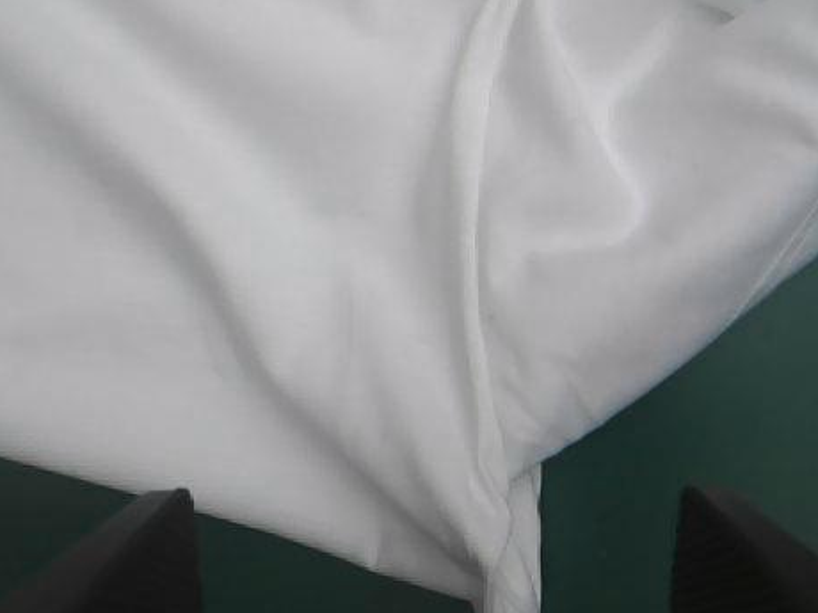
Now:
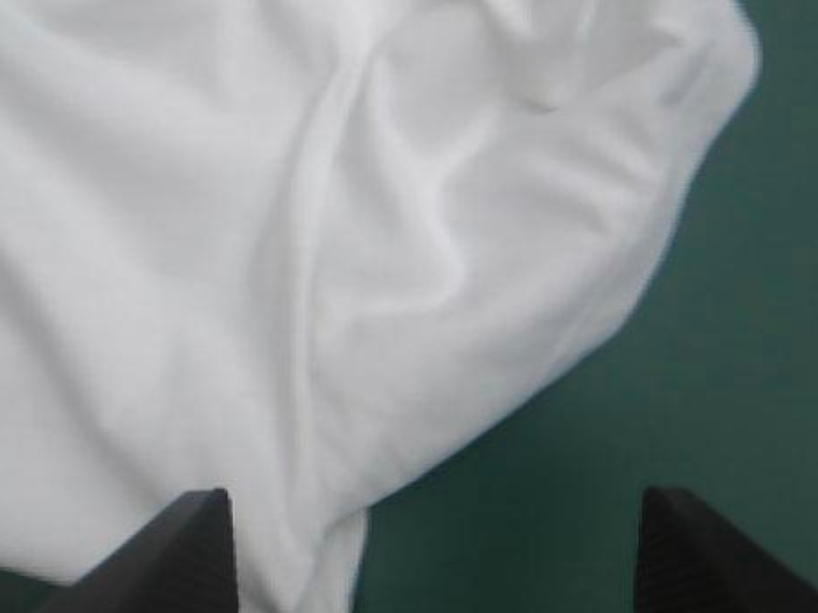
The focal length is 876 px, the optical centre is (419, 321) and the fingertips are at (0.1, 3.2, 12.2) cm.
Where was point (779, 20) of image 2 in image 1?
out of view
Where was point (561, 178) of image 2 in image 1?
[760, 87]
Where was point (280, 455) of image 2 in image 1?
[458, 404]
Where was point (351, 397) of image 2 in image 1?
[530, 341]
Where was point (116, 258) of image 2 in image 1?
[272, 197]
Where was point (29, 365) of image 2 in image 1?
[194, 308]
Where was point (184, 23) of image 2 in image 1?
out of view
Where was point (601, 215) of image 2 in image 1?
[811, 125]
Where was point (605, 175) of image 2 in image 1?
[813, 78]
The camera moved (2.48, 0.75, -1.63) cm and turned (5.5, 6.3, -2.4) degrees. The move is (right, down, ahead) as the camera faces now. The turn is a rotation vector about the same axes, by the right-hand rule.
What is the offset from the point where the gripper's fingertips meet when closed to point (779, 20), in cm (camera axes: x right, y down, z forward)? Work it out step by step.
In image 1: out of view, so can't triangulate
Estimated depth: about 28.4 cm
Right of the camera: about 11.5 cm
Down from the camera: about -9.7 cm
From the fingertips = (right, down, depth) - fingertips = (11.5, -9.7, 28.4) - (0.1, 3.2, 12.2) = (11.4, -12.9, 16.2) cm
Is that point where the fingertips would close? no
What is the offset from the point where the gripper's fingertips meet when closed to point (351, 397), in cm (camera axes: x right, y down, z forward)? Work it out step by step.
In image 1: (530, 341)
Lens distortion: small
Without the rotation = (530, 341) rotated by (-5.5, -6.3, 2.4) degrees = (431, 428)
Shift in x = 431 - 351 = 80 px
Pixels from centre = 431 - 419 = 12 px
Depth = (focal length * move right - pixels from centre * move ahead) / shift = (876 * 2.48 - 12 * (-1.63)) / 80 = (2172.48 - (-19.56)) / 80 = 2192.04 / 80 = 27.4 cm
Right of the camera = (x - centre x) * depth / focal length = (351 - 419) * 27.4 / 876 = -2.1 cm
Down from the camera = (y - centre y) * depth / focal length = (397 - 321) * 27.4 / 876 = 2.4 cm
From the fingertips = (right, down, depth) - fingertips = (-2.1, 2.4, 27.4) - (0.1, 3.2, 12.2) = (-2.2, -0.8, 15.2) cm
Is that point where the fingertips would close? no
